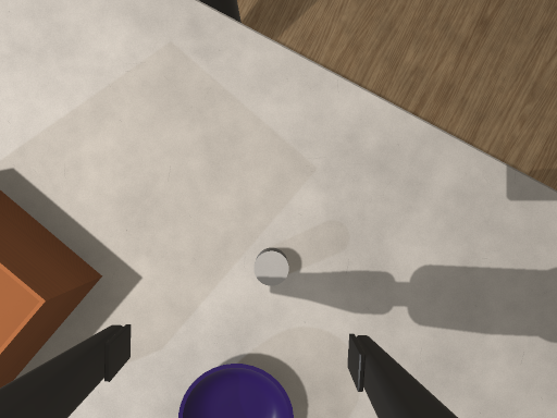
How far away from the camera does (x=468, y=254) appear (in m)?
0.263

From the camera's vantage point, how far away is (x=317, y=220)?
0.858 ft

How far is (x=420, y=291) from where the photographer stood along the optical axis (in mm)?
263

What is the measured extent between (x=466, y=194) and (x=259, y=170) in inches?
6.13

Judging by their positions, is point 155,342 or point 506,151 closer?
point 155,342

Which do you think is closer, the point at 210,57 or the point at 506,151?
the point at 210,57

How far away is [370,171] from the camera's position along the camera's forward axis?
0.856 feet

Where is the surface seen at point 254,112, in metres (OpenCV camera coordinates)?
(-0.018, -0.071, 0.259)

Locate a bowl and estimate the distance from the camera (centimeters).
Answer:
(235,394), 26.0 centimeters

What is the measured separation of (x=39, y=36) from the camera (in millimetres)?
257

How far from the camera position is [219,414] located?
260 mm

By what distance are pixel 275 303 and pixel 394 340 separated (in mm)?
94

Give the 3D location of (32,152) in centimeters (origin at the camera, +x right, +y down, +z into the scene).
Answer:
(-18.2, -4.1, 25.9)

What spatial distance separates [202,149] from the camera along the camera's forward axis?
10.23 inches

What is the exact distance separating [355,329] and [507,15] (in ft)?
3.766

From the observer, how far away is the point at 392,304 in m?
0.264

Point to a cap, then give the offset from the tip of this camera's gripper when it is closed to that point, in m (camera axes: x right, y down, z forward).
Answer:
[271, 267], offset (0.011, -0.017, 0.096)

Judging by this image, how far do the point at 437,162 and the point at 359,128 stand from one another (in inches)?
2.51
